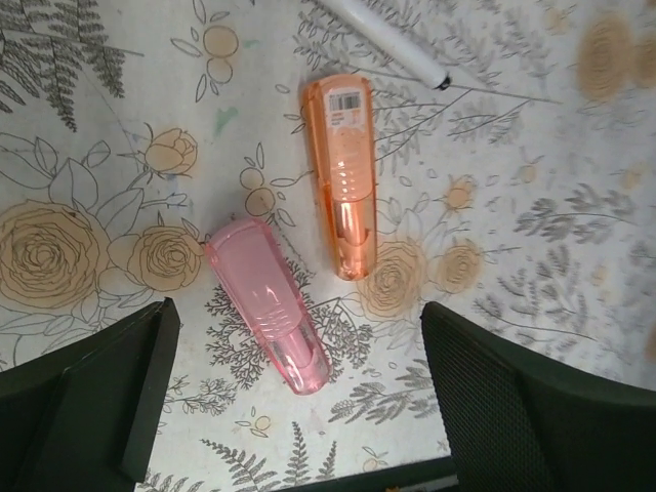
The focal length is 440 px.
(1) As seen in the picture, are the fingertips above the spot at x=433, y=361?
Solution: Yes.
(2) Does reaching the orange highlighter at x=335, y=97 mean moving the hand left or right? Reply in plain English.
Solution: In the photo, the orange highlighter is found to the right of the gripper.
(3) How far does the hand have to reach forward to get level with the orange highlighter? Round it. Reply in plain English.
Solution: The axial distance from the jaws to the orange highlighter is 0.07 meters.
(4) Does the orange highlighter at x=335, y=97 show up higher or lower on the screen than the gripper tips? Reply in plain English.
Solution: In the image, the orange highlighter at x=335, y=97 appears higher than the gripper tips.
